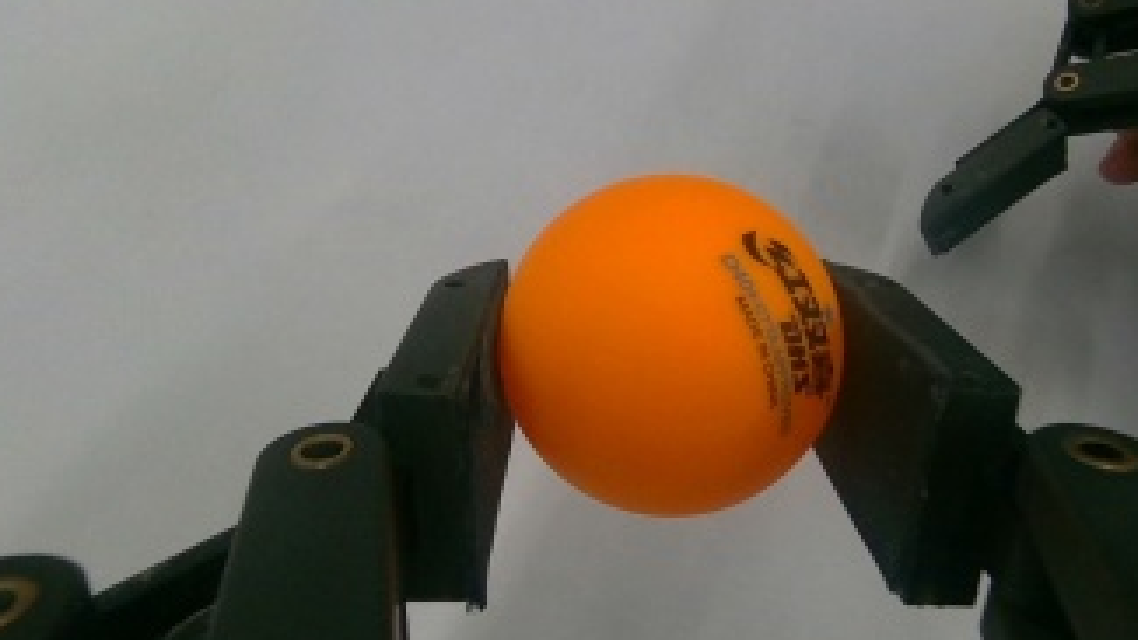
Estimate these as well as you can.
the orange ping-pong ball located at (674, 344) distance from lens: 82 millimeters.
object width the orange ping-pong ball located at (674, 344): 40 millimeters.
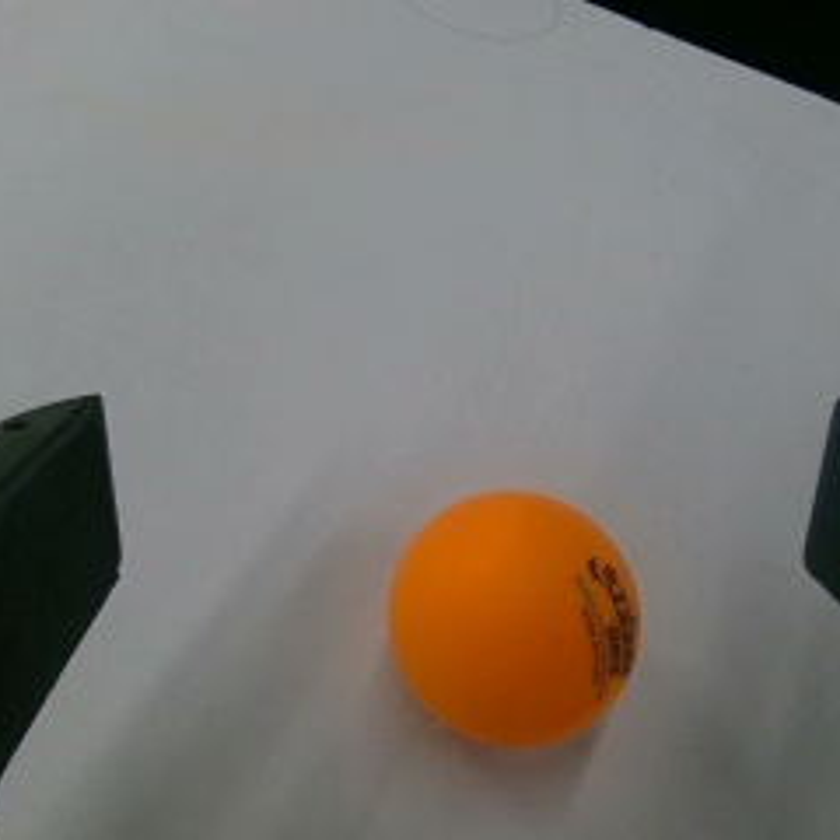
the ball located at (512, 621) distance from lens: 107 millimeters.
object width the ball located at (512, 621): 37 millimeters.
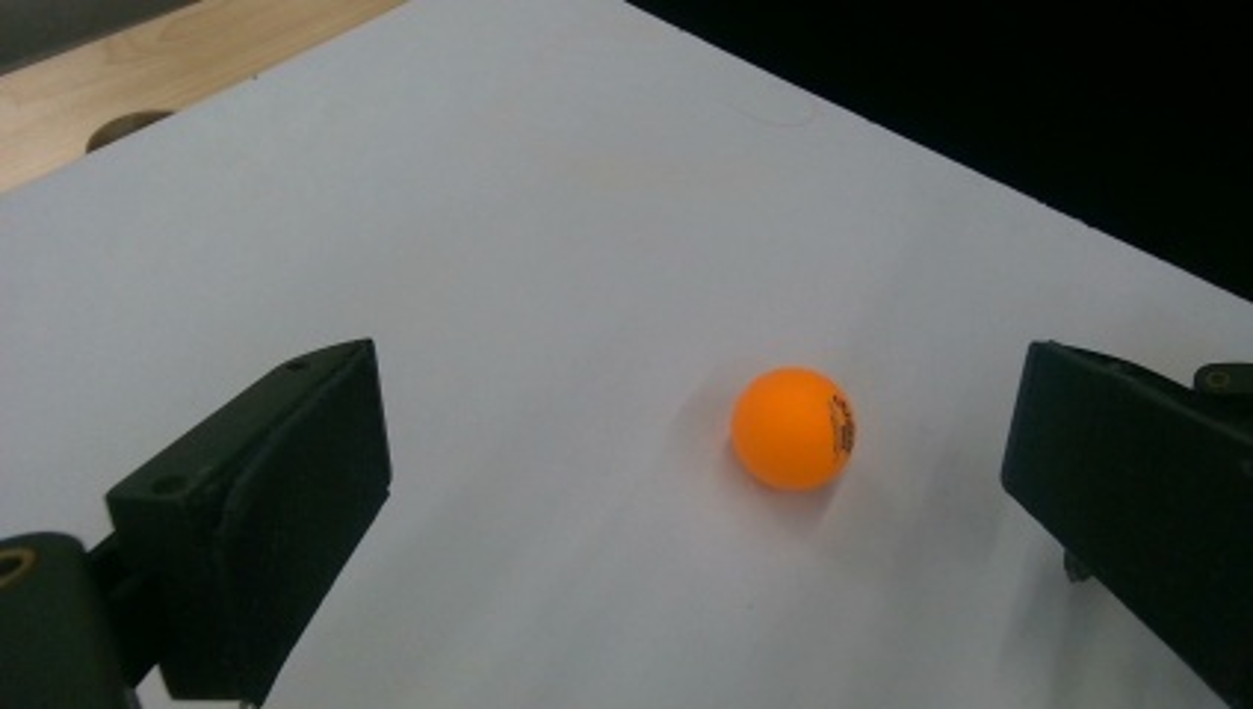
the ball located at (793, 429) distance from lens: 196 millimeters.
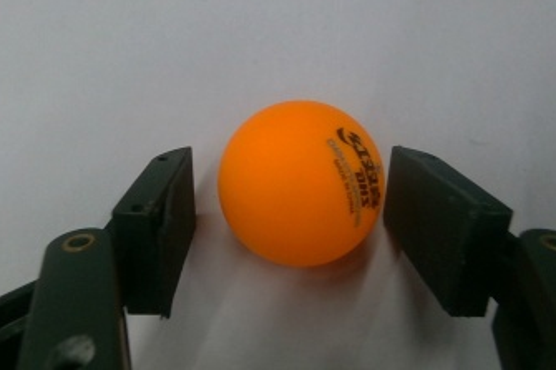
the orange ball located at (301, 185) distance from lens: 72 millimeters.
